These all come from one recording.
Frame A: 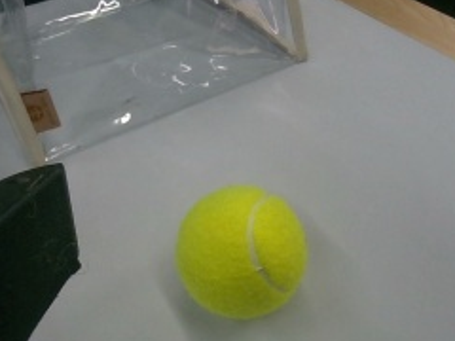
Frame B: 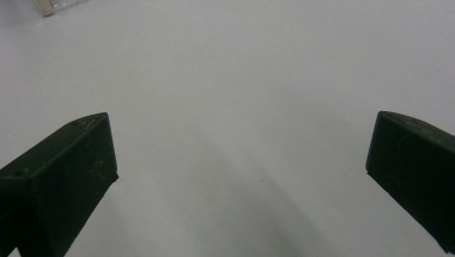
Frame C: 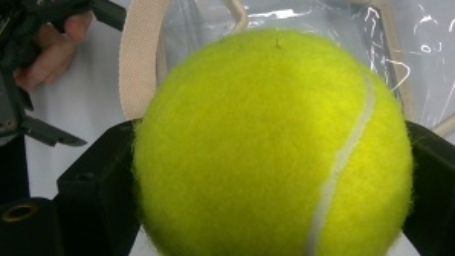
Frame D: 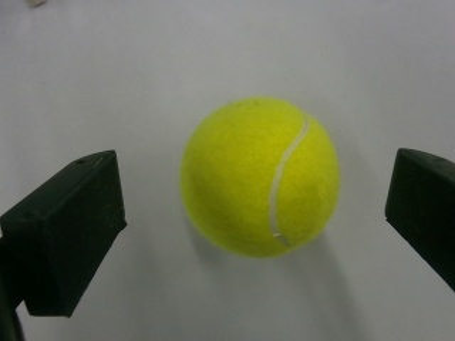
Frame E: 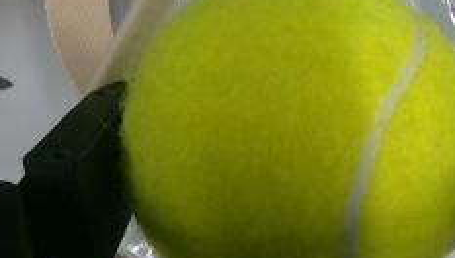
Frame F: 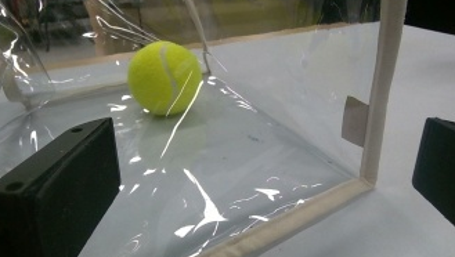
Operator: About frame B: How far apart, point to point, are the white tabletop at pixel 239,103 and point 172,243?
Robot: 9.8 cm.
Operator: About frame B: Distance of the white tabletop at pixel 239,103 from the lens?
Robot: 18.2 cm.
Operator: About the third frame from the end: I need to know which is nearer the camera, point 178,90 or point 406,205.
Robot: Point 406,205.
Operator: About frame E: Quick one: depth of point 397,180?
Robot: 6.4 cm.
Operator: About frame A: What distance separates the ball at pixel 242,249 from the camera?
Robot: 17.9 cm.
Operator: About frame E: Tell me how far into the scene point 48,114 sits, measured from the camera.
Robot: 30.5 cm.
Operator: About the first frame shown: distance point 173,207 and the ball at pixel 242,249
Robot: 10.2 cm.
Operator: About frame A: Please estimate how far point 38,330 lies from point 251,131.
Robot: 19.2 cm.
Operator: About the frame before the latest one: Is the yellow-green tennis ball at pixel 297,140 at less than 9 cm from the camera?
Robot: Yes.
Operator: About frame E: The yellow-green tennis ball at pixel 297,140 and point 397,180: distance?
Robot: 1.7 cm.
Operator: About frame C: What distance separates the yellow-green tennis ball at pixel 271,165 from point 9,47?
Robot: 26.0 cm.
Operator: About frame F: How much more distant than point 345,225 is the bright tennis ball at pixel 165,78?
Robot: 9.3 cm.
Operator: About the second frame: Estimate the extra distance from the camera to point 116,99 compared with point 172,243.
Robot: 5.6 cm.
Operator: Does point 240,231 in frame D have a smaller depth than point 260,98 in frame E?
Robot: No.
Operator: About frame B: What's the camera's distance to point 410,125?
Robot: 7.5 cm.
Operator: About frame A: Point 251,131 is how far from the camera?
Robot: 31.7 cm.
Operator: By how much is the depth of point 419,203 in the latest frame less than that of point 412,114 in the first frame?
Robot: 13.2 cm.
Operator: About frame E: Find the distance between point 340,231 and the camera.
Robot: 6.3 cm.
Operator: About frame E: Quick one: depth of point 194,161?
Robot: 6.8 cm.
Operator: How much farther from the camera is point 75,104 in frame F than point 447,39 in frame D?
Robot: 13.7 cm.
